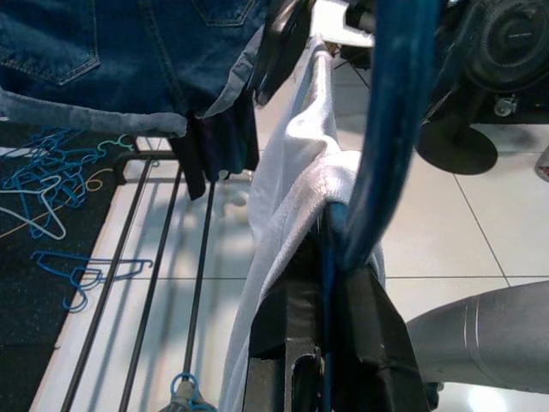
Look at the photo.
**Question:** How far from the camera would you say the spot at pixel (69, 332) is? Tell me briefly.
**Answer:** Relative to the camera, the spot at pixel (69, 332) sits at a depth of 864 mm.

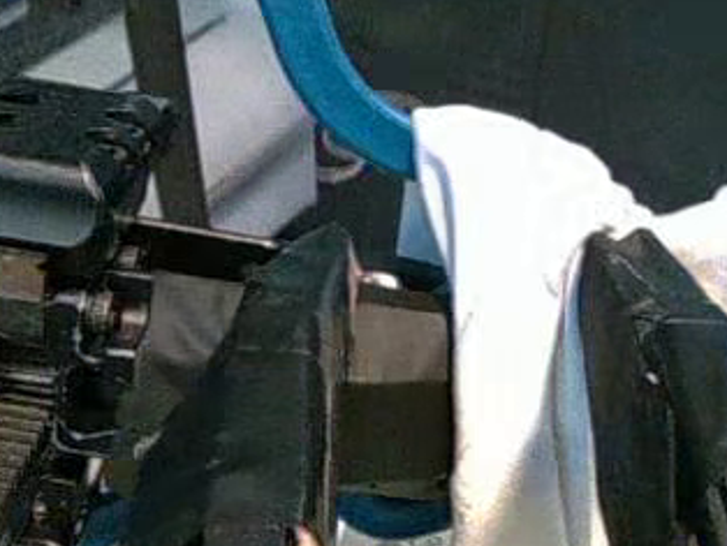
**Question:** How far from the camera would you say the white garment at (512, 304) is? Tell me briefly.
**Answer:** Relative to the camera, the white garment at (512, 304) sits at a depth of 109 mm.

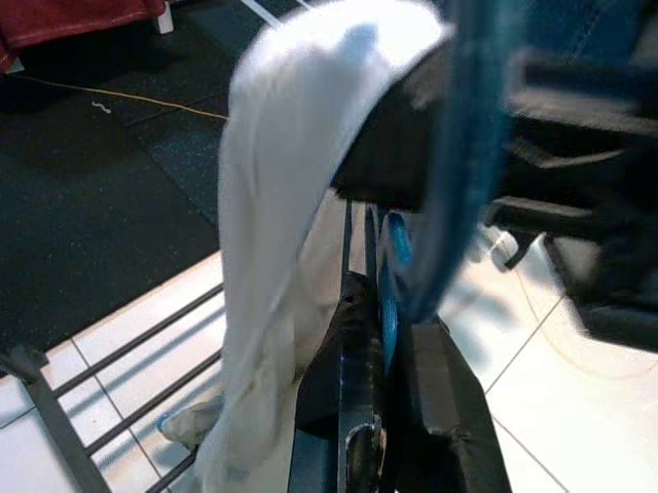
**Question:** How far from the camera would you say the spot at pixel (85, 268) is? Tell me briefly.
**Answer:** Relative to the camera, the spot at pixel (85, 268) sits at a depth of 891 mm.

